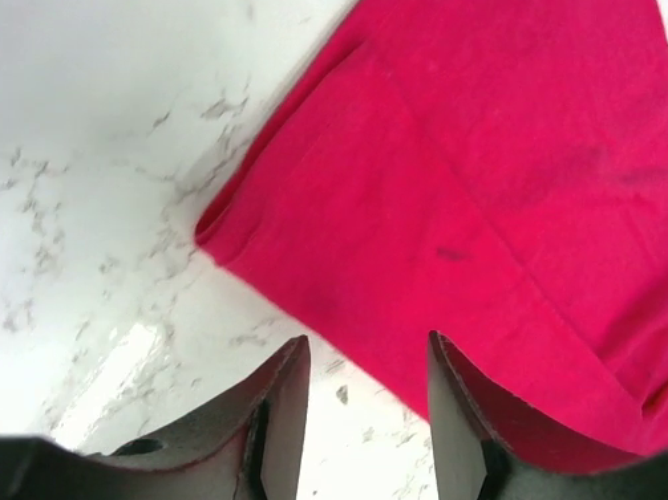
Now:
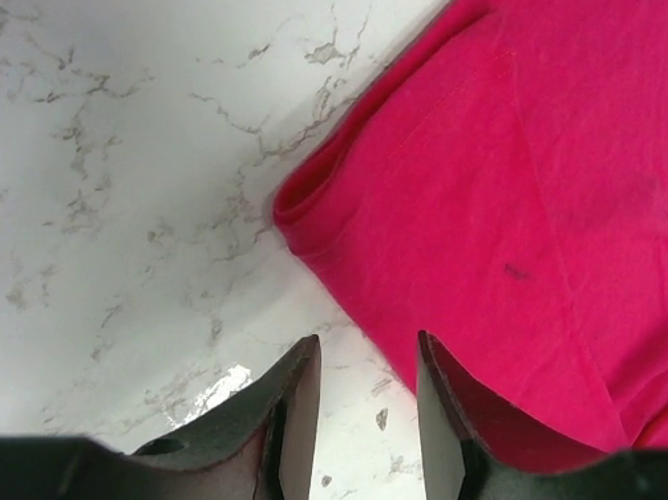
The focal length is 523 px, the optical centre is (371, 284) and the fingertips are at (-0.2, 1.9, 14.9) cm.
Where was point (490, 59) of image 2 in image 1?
[372, 80]
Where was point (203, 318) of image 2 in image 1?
[157, 325]
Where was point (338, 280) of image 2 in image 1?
[260, 281]
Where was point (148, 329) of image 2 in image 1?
[113, 337]
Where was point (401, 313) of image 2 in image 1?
[331, 302]
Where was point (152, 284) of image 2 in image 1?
[110, 304]
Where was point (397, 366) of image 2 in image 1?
[342, 347]
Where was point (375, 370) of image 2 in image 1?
[325, 353]
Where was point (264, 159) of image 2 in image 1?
[183, 198]
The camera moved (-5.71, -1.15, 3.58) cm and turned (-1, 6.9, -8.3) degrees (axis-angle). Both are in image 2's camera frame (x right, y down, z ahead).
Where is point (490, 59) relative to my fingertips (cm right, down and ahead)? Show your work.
In image 1: (372, 80)
Lens distortion: small
With the camera's turn undone = (372, 80) rotated by (1, -6.9, 8.3) degrees = (339, 66)
Parallax in x = 339 - 490 = -151 px
Pixels from centre = 339 - 371 = -32 px
Depth = (focal length * move right - pixels from centre * move ahead) / parallax = (523 * (-5.71) - (-32) * 3.58) / (-151) = (-2986.33 - (-114.56)) / (-151) = -2871.77 / (-151) = 19.0 cm
Right of the camera = (x - centre x) * depth / focal length = (490 - 371) * 19.0 / 523 = 4.3 cm
Down from the camera = (y - centre y) * depth / focal length = (59 - 284) * 19.0 / 523 = -8.2 cm
Offset = (right, down, depth) - fingertips = (4.3, -8.2, 19.0) - (-0.2, 1.9, 14.9) = (4.5, -10.1, 4.1) cm
Is that point where the fingertips would close? no
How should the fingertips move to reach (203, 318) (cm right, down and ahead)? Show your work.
In image 1: (157, 325)
Lens distortion: small
With the camera's turn undone = (157, 325) rotated by (1, -6.9, 8.3) degrees = (76, 280)
Parallax in x = 76 - 203 = -127 px
Pixels from centre = 76 - 371 = -295 px
Depth = (focal length * move right - pixels from centre * move ahead) / parallax = (523 * (-5.71) - (-295) * 3.58) / (-127) = (-2986.33 - (-1056.1)) / (-127) = -1930.23 / (-127) = 15.2 cm
Right of the camera = (x - centre x) * depth / focal length = (203 - 371) * 15.2 / 523 = -4.9 cm
Down from the camera = (y - centre y) * depth / focal length = (318 - 284) * 15.2 / 523 = 1.0 cm
Offset = (right, down, depth) - fingertips = (-4.9, 1.0, 15.2) - (-0.2, 1.9, 14.9) = (-4.7, -0.9, 0.3) cm
Is that point where the fingertips would close? maybe
